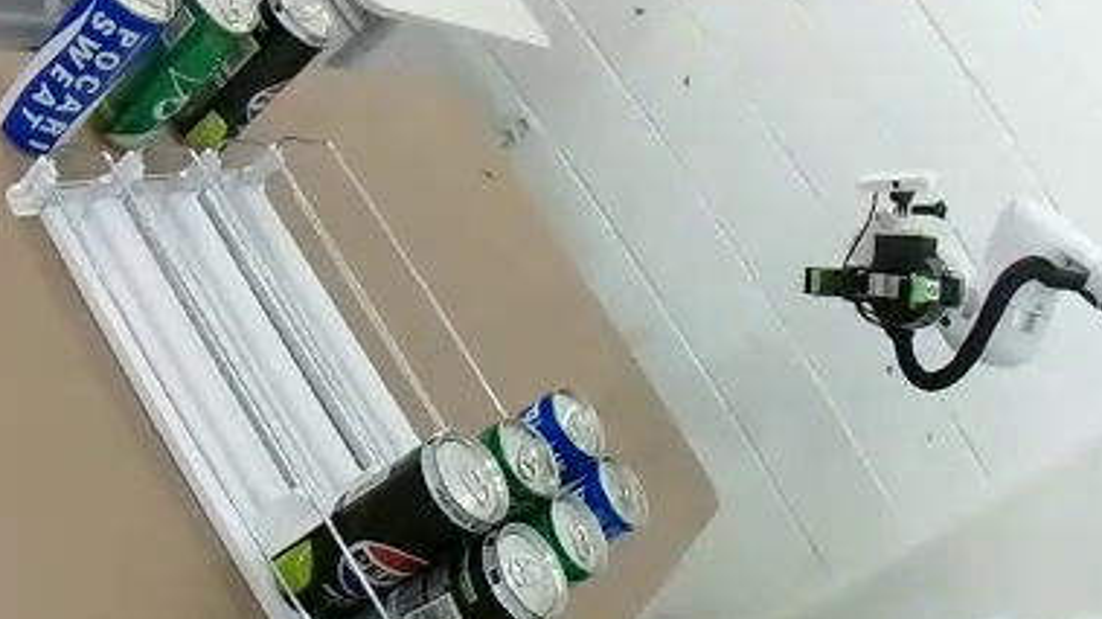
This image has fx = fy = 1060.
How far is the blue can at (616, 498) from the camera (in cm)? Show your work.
Actual span: about 5.0 cm
Opposite edges: (593, 467), (638, 528)
Span in pixels = sqrt((638 - 593)^2 + (528 - 467)^2) = 76 px
Depth = focal length * actual span / span in pixels = 1060 * 5.0 / 76 = 69.7 cm
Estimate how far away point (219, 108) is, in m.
0.74
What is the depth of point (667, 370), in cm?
217.0
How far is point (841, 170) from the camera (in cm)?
191.3
